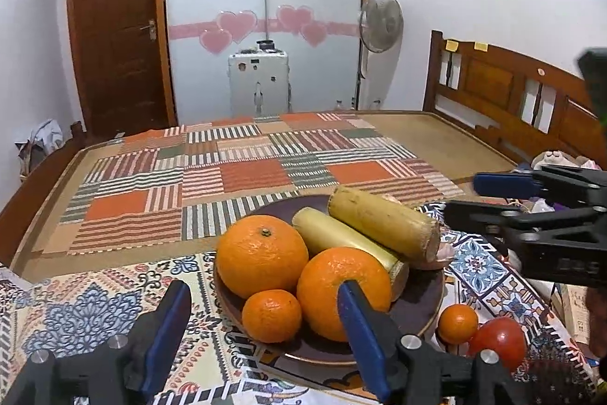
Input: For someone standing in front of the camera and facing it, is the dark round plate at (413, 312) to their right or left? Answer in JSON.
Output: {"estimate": "left"}
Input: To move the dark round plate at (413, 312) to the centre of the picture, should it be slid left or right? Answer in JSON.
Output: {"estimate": "left"}
